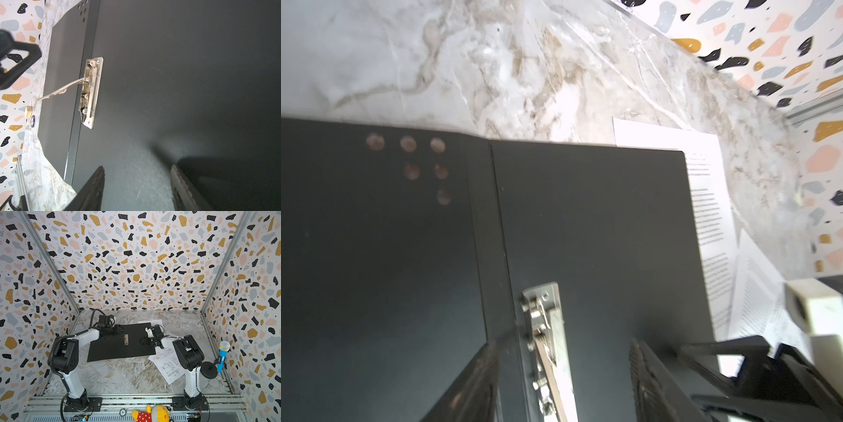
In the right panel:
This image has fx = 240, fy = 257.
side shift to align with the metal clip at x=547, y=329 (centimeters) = left by 1.2
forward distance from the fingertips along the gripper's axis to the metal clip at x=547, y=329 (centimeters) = 5.6
